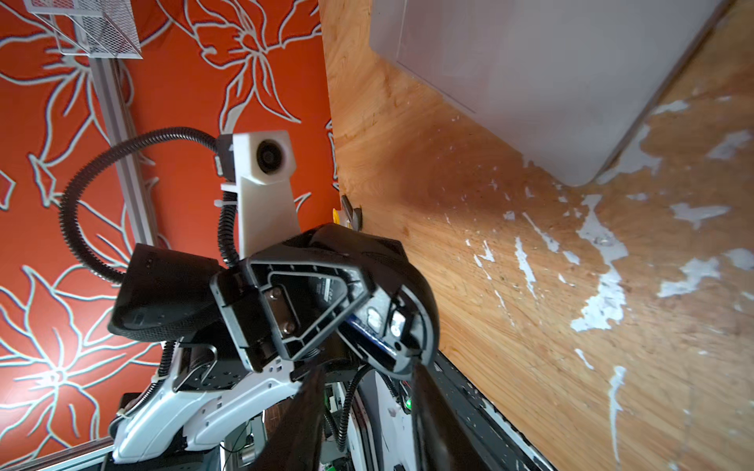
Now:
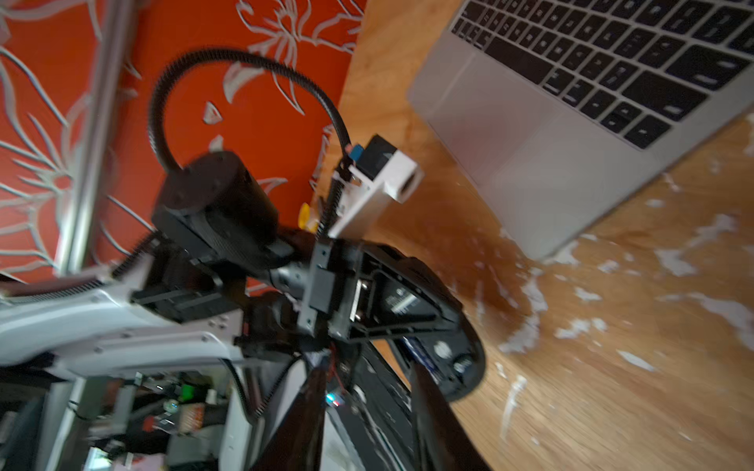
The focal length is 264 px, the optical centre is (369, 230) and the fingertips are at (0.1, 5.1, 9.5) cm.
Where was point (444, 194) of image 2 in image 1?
[444, 138]
